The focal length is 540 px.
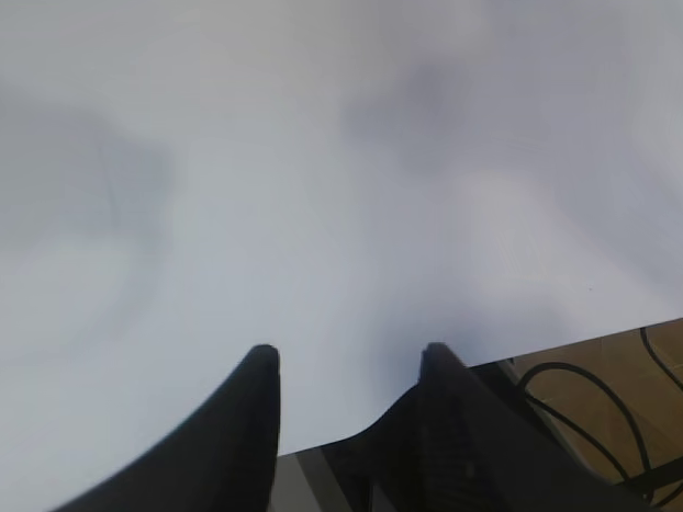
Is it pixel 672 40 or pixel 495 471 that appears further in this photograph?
pixel 672 40

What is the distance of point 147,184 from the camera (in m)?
0.26

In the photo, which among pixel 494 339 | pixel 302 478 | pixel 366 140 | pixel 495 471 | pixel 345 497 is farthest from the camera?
pixel 302 478

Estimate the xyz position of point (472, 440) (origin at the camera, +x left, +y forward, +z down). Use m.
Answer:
(-0.020, 0.083, 0.028)

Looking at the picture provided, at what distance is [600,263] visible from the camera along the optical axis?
32.7 cm

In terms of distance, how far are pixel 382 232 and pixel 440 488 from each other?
19.5cm

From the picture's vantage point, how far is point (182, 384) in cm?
27.1

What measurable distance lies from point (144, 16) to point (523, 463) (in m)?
0.25

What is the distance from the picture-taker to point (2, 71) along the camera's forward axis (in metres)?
0.24

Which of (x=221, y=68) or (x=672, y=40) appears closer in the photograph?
(x=221, y=68)

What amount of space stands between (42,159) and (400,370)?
0.677 feet

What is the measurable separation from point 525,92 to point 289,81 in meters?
0.13

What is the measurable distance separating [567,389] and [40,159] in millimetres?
1223

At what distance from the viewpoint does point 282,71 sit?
267 mm

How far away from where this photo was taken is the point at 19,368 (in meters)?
0.25

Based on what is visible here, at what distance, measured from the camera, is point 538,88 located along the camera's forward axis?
11.97 inches

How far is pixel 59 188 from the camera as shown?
0.25 metres

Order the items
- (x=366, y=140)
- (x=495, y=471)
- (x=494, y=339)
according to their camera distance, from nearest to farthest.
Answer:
(x=495, y=471)
(x=366, y=140)
(x=494, y=339)

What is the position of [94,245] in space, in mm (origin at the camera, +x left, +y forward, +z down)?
(115, 253, -5)

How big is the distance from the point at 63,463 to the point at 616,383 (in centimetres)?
126.0

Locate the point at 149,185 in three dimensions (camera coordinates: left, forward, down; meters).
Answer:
(0.091, 0.257, -0.033)

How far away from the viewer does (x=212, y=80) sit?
25.9 centimetres

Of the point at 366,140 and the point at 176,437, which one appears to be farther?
the point at 366,140
